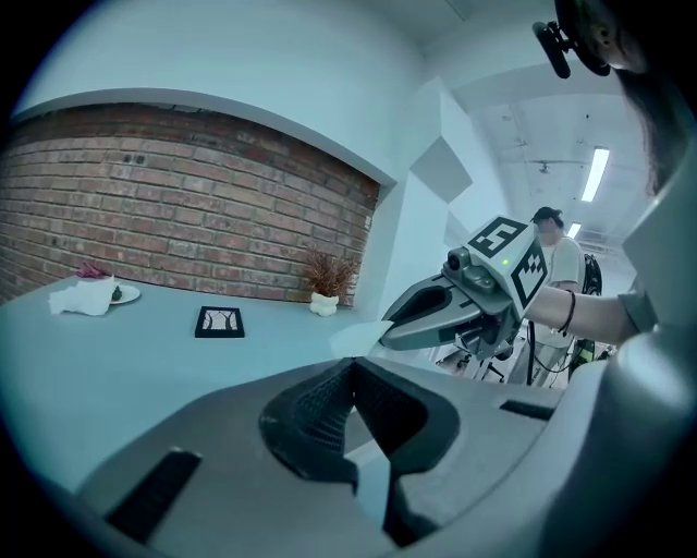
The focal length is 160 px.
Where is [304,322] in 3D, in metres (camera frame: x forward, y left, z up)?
(0.531, 0.153, -0.148)

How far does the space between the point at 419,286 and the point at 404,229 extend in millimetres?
594

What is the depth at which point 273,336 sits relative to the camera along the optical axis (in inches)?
15.37

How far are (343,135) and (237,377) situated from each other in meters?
0.808

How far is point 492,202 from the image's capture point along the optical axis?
1.538 metres

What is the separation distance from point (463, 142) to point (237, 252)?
1223 mm

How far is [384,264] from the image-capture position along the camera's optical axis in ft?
2.425

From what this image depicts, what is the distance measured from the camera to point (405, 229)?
2.377ft

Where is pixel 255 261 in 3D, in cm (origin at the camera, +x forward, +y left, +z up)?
(58.9, 36.9, 6.6)

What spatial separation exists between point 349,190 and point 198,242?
2.216ft

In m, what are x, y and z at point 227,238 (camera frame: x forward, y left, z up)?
(0.515, 0.452, 0.147)

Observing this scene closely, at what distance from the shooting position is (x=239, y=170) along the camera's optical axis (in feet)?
1.576

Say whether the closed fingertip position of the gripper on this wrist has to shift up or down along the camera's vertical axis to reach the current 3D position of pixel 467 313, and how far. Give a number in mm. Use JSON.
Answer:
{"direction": "up", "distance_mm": 21}

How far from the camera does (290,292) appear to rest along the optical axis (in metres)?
0.690

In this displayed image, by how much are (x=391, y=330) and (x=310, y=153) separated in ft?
2.535

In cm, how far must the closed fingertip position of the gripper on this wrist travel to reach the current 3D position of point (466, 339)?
13.9

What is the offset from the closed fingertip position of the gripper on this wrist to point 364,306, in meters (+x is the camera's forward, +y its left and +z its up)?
(0.699, -0.063, -0.090)

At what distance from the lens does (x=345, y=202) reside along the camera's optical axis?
74.6 cm

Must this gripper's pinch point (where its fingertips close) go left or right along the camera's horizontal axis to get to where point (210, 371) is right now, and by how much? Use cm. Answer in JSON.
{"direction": "left", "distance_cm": 24.4}

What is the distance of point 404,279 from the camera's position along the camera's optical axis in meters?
0.779

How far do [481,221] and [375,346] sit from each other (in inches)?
74.66

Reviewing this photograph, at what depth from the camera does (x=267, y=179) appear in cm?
54.5

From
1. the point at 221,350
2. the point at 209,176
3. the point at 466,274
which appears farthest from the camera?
the point at 209,176

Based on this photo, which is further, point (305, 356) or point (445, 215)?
point (445, 215)

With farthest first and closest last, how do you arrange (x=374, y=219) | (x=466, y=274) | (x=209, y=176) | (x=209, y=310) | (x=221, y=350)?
(x=374, y=219) → (x=209, y=176) → (x=209, y=310) → (x=221, y=350) → (x=466, y=274)

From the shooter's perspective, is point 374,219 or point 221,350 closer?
point 221,350
